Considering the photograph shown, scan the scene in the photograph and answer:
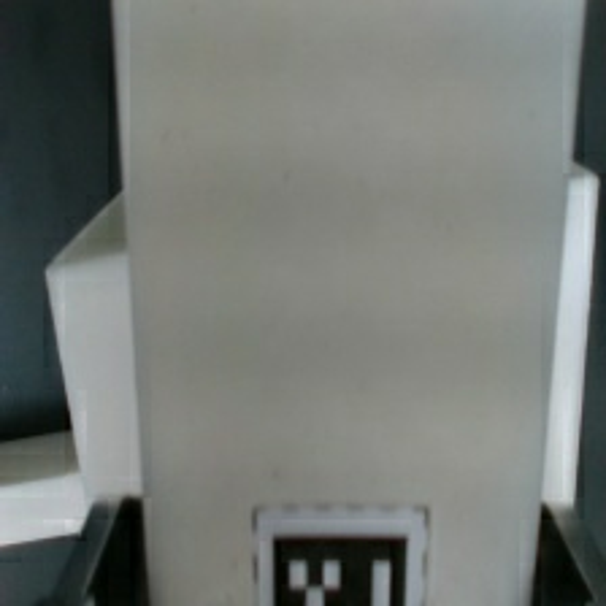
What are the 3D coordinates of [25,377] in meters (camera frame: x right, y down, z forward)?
(-0.160, 0.025, 0.244)

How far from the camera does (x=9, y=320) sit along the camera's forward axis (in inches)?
9.36

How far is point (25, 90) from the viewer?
21.7 cm

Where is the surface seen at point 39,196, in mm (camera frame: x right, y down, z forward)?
(-141, -30, 226)

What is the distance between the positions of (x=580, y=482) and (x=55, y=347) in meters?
0.310

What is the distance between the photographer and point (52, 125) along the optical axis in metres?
0.220

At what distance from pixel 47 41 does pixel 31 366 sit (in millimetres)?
102

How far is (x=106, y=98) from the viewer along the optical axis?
217mm

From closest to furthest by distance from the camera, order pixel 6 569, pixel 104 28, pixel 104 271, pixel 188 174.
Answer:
pixel 188 174, pixel 104 271, pixel 104 28, pixel 6 569

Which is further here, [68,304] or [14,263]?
[14,263]

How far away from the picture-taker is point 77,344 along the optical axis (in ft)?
0.312

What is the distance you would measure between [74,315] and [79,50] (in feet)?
0.500

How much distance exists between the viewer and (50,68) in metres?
0.215

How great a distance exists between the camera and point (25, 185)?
0.738ft

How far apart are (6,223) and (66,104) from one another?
0.051 metres

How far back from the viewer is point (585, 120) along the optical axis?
0.725 feet

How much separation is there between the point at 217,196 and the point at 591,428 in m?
0.267

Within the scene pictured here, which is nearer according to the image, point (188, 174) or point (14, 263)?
point (188, 174)

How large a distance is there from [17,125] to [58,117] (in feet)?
0.071

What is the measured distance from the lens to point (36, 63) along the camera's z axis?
0.703 feet

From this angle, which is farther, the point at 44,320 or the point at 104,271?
the point at 44,320

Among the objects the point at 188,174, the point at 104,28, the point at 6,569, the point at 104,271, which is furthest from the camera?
the point at 6,569

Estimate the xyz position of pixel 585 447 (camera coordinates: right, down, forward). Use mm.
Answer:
(165, 50, 254)
